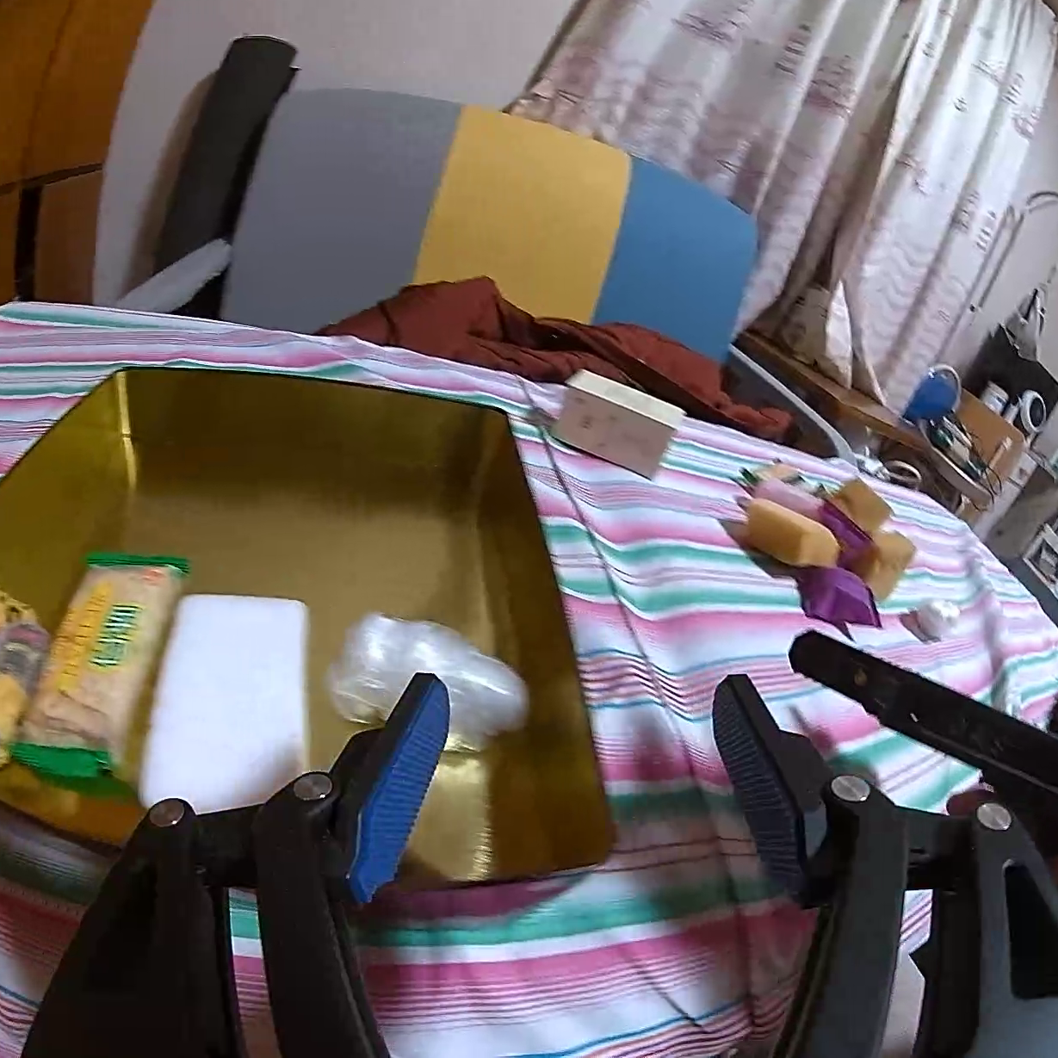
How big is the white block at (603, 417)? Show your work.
Real size ≈ 9.2 cm
Opposite edges: (564, 400), (668, 445)
Apparent size = √((668 − 564)² + (445 − 400)²) = 113 px
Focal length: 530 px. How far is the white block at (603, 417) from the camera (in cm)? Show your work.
Distance from the camera = focal length × real size ÷ apparent size = 530 × 9.2 ÷ 113 = 43.2 cm
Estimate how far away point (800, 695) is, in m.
0.286
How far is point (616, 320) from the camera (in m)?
1.052
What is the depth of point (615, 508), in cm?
38.7
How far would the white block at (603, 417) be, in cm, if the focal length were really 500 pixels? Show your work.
Distance from the camera = focal length × real size ÷ apparent size = 500 × 9.2 ÷ 113 = 40.7 cm
